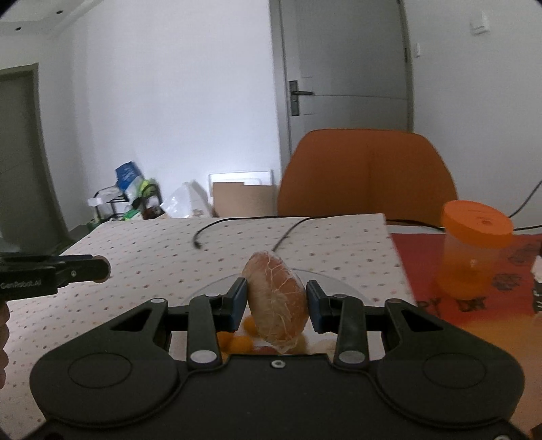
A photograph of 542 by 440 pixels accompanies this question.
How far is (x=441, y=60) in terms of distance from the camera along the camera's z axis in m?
0.823

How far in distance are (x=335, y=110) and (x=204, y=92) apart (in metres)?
0.855

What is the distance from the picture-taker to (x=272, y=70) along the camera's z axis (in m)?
1.355

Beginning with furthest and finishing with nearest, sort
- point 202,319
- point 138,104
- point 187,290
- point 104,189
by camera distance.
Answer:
point 104,189 → point 138,104 → point 187,290 → point 202,319

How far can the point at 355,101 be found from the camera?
1.355 meters

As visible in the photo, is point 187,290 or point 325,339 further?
point 187,290

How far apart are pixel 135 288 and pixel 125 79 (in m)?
1.915

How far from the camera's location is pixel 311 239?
404 millimetres

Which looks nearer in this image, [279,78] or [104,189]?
[279,78]

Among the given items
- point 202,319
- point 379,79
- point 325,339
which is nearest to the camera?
point 202,319

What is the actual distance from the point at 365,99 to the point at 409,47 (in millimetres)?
481

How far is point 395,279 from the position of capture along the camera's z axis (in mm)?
297

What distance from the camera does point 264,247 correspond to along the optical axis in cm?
39.8

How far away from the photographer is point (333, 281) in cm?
25.8

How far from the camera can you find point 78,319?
25.1 centimetres

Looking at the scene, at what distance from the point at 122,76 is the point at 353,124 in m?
1.751

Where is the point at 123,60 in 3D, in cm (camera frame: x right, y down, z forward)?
(-120.3, -127.1, 137.1)

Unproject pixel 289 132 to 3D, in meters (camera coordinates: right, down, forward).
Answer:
(0.064, -0.568, 1.499)

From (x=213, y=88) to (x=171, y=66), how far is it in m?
0.386

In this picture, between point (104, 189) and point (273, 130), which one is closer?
point (273, 130)

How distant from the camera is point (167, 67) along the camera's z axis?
139.3 centimetres

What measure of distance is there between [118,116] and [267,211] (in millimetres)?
1421

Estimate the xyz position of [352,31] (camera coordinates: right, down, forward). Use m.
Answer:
(0.444, -1.171, 1.156)
